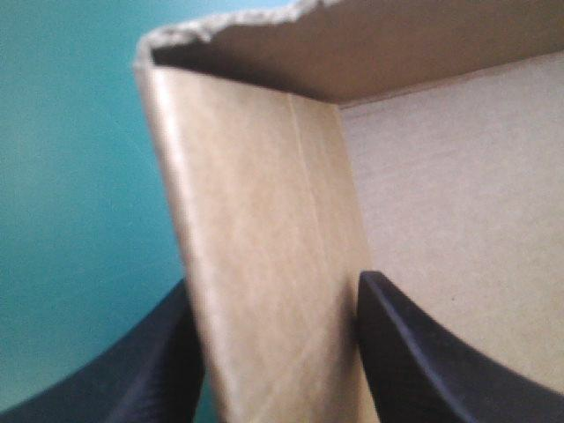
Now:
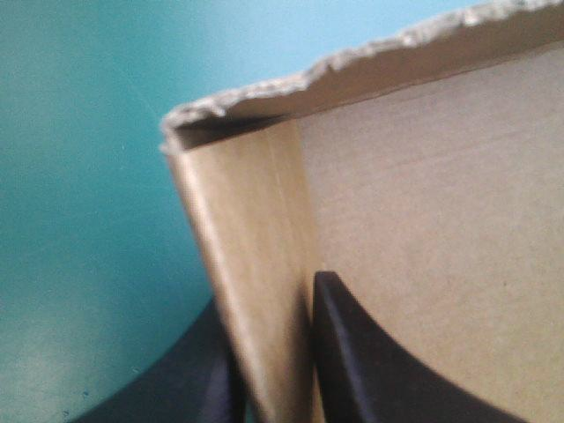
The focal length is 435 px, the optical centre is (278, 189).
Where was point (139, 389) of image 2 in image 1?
on the gripper
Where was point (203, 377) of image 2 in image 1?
on the gripper
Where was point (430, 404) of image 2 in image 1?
on the gripper
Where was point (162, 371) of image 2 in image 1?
on the gripper
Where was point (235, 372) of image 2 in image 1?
on the gripper
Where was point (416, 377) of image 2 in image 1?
on the gripper
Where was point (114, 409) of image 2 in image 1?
on the gripper
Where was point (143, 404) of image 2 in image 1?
on the gripper
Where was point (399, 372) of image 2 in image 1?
on the gripper
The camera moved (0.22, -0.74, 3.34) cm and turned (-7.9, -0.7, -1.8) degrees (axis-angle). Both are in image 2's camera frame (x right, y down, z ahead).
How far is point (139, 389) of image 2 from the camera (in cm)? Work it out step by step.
In image 1: it moves with the camera, so can't triangulate
Depth by eye: about 6.9 cm
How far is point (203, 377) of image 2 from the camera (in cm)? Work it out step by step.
In image 1: it moves with the camera, so can't triangulate
Depth by eye: about 7.1 cm
